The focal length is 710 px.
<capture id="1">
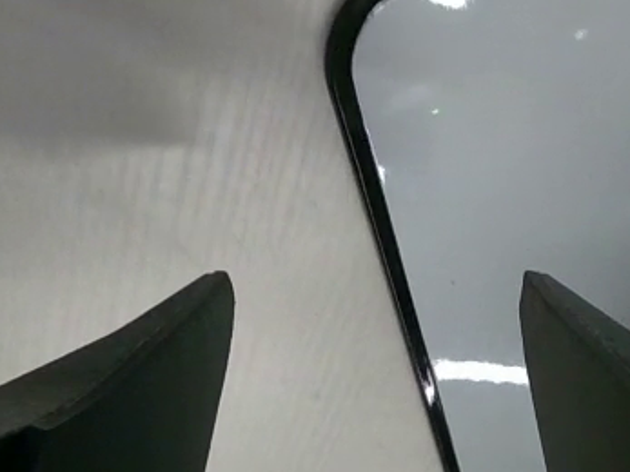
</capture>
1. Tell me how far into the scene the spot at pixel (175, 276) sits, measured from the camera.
19.8 cm.
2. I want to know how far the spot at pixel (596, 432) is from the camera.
9.6 cm.
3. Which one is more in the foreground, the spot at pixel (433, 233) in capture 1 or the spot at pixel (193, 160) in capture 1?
The spot at pixel (193, 160) in capture 1.
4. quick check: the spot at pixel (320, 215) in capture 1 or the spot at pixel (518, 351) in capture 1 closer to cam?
The spot at pixel (320, 215) in capture 1.
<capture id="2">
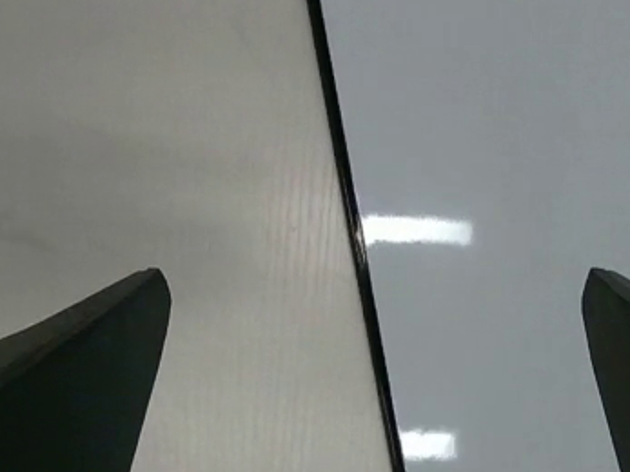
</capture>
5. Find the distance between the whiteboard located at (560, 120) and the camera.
38.0 cm.
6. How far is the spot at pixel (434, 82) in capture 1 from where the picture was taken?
18.5 cm.
